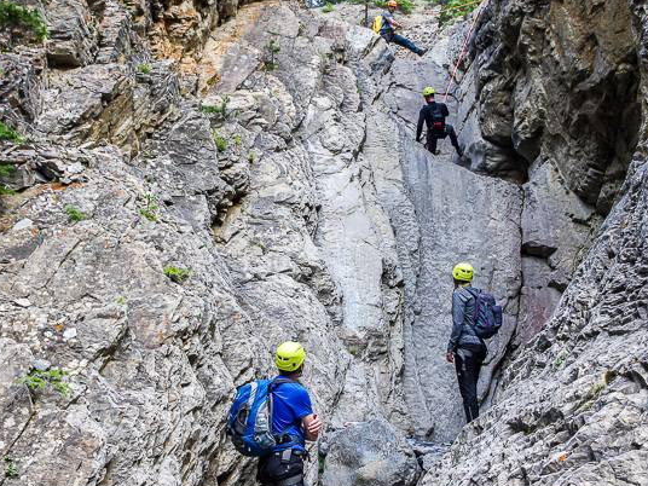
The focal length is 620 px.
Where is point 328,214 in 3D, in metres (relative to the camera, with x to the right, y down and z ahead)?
(0.07, -0.69, 15.13)

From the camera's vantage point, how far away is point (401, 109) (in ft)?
75.9

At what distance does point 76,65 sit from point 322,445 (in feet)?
27.9

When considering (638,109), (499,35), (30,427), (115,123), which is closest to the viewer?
(30,427)

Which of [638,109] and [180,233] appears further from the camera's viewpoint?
[638,109]

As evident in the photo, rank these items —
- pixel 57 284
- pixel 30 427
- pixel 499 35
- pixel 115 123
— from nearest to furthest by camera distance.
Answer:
pixel 30 427
pixel 57 284
pixel 115 123
pixel 499 35

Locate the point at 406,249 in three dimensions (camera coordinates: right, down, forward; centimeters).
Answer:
(207, 17, 1614)

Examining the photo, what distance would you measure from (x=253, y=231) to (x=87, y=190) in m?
4.42

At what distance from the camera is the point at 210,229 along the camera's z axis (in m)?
12.2

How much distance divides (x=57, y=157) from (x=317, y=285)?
5.89 metres

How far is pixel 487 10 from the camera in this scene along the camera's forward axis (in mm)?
22725

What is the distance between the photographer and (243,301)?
37.1 feet

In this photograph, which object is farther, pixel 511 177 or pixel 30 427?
pixel 511 177

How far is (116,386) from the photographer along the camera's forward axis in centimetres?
707

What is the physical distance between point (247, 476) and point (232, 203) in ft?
20.0

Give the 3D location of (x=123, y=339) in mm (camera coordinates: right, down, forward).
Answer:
(-2501, 1199, 7546)

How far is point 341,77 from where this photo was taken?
63.0 ft

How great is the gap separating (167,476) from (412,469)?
4.24 metres

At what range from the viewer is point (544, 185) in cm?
1761

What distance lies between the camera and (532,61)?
17553 mm

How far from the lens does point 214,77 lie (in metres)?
16.6

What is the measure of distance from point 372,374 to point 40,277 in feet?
24.4

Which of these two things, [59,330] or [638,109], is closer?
[59,330]
